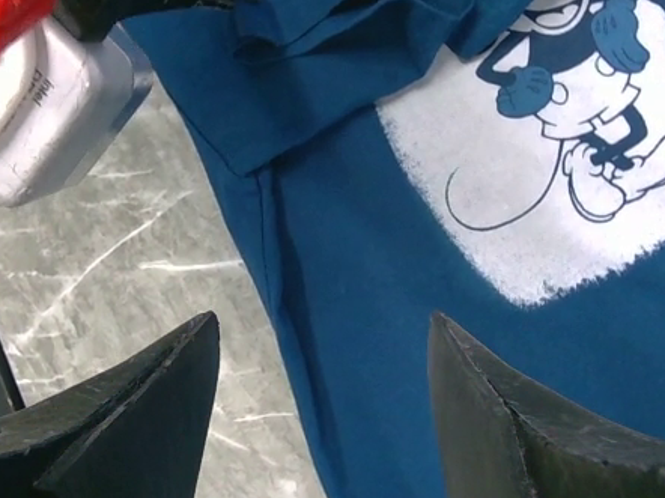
Operator: whether the surface at (x=516, y=197) is farther from the viewer than the surface at (x=447, y=402)
a) Yes b) No
Robot: a) Yes
Operator: Along the viewing direction, how far away is the surface at (x=659, y=182)?
a) 42.3 centimetres b) 23.0 centimetres
Robot: b) 23.0 centimetres
Operator: I need to know if the surface at (x=467, y=319) is closer than 40 centimetres to the camera.
a) No b) Yes
Robot: b) Yes
Operator: Estimate the distance between the camera and the surface at (x=250, y=32).
a) 12.5 centimetres b) 123.3 centimetres c) 26.9 centimetres d) 57.5 centimetres
Robot: c) 26.9 centimetres
Operator: How far off is the surface at (x=583, y=188) from whoever took this picture?
a) 24.0 centimetres b) 37.1 centimetres
Robot: a) 24.0 centimetres
